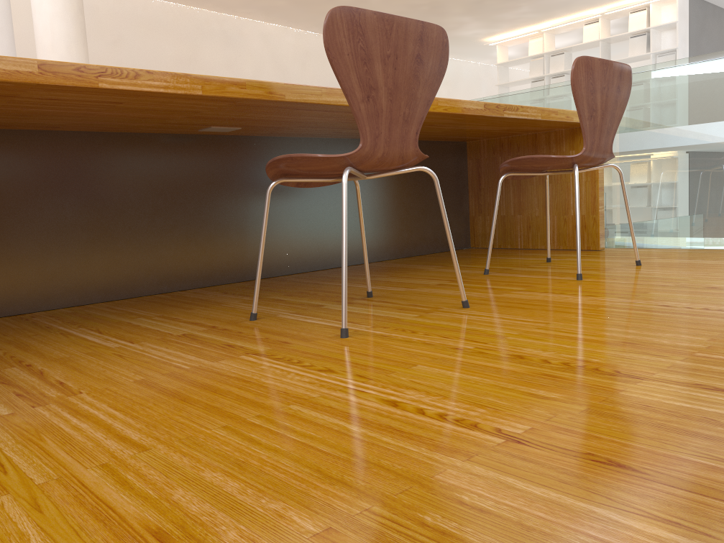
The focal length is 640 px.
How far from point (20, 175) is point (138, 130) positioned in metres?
0.39

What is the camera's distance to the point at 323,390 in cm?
98

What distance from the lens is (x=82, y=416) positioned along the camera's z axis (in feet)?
3.04

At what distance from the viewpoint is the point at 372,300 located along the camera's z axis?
5.98 feet

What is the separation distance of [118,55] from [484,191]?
599 centimetres

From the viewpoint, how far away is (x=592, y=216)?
9.40 feet

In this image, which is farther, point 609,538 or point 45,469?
point 45,469

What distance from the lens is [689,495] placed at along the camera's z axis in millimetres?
589

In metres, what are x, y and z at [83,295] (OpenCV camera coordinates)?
(-0.90, 0.08, 2.07)

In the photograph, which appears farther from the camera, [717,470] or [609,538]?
[717,470]

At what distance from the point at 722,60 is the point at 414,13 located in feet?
22.7

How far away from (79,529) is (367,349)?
0.70 metres

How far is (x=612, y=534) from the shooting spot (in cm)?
53

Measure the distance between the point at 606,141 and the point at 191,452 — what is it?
1.83 m

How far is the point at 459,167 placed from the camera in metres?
3.30

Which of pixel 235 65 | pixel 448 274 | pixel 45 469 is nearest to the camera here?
pixel 45 469

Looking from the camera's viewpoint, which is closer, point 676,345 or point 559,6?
point 676,345

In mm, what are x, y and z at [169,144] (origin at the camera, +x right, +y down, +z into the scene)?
(-677, -445, 2241)

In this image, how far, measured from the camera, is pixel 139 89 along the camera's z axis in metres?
1.43

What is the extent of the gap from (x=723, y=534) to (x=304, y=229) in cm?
223

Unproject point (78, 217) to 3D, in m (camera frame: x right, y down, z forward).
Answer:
(-0.91, -0.17, 2.05)

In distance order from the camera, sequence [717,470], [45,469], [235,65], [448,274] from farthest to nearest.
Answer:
[235,65] > [448,274] > [45,469] > [717,470]

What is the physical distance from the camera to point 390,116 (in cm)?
145
